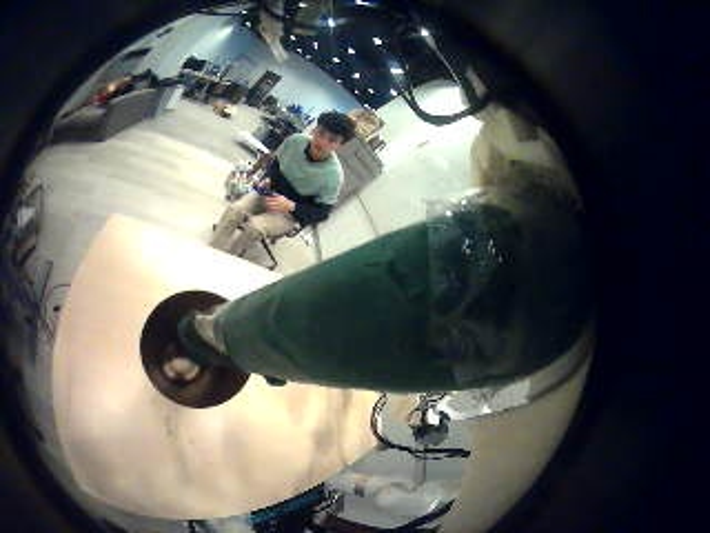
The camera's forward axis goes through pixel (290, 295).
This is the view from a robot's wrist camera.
am i right that the surface at (191, 232) is further from camera than the surface at (325, 414)
(A) No
(B) Yes
Answer:
B
How far does the surface at (236, 272) lie from the point of view of this shot?
(A) 49.6 cm
(B) 23.7 cm
Answer:
A
The surface at (254, 176) is how far from the camera?
(A) 666.3 cm
(B) 339.6 cm
(C) 173.0 cm
(D) 88.2 cm
Answer:
C
Who's farther from the camera here, the surface at (211, 374) or the surface at (216, 203)?
(A) the surface at (216, 203)
(B) the surface at (211, 374)
Answer:
A
